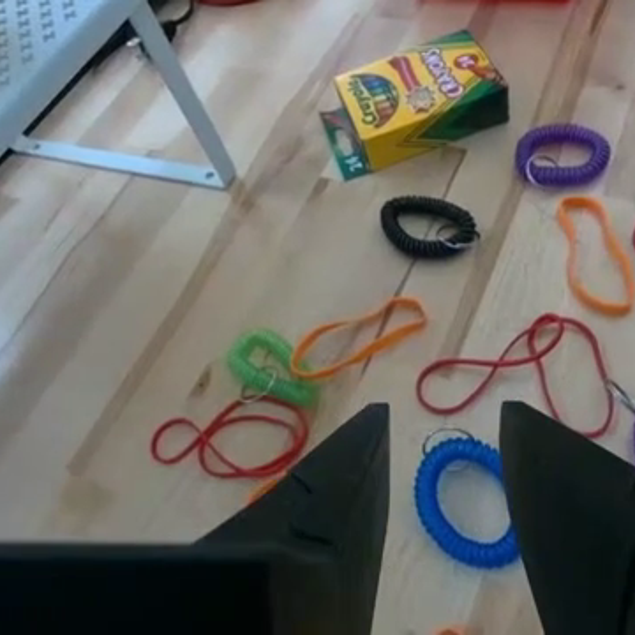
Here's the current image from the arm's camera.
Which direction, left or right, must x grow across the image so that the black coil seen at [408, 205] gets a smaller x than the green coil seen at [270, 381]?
left
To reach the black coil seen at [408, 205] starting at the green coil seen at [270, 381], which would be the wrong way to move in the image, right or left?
left
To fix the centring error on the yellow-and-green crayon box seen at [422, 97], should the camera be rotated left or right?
right
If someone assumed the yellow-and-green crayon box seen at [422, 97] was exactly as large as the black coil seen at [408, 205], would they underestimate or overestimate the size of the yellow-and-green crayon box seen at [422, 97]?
underestimate
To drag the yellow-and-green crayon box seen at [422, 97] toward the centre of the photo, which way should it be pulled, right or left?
left
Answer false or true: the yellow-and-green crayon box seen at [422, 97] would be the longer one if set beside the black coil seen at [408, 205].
true
